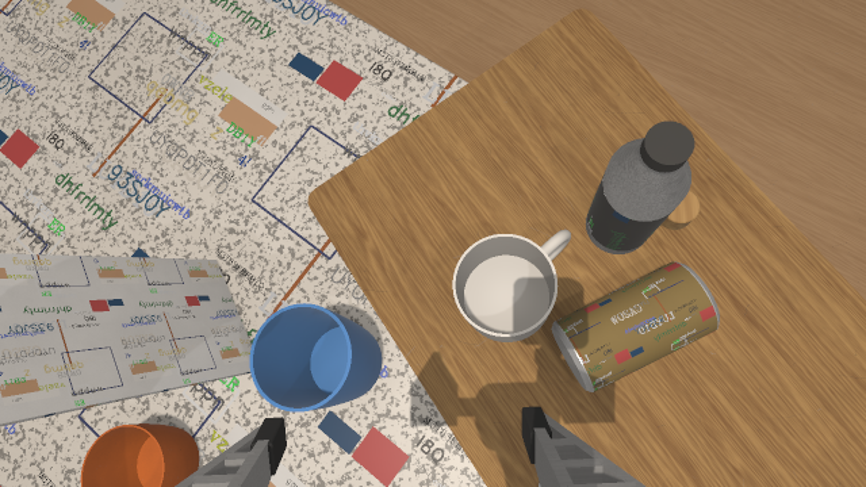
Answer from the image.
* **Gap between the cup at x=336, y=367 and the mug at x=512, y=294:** 84 mm
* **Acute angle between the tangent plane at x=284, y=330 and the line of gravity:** 1°
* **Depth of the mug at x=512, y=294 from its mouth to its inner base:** 69 mm
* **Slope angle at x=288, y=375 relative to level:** 88°
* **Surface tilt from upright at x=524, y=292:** 90°
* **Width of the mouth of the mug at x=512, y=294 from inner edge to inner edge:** 81 mm
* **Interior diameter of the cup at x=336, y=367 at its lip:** 76 mm
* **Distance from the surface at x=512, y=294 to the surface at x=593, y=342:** 101 mm
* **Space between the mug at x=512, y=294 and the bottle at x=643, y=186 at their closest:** 22 mm
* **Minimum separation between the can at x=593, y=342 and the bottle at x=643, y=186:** 27 mm
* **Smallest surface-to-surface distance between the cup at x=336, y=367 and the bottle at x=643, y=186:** 222 mm
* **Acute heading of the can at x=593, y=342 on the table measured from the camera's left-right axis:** 26°
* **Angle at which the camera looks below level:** 74°
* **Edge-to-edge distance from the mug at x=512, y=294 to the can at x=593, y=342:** 6 mm
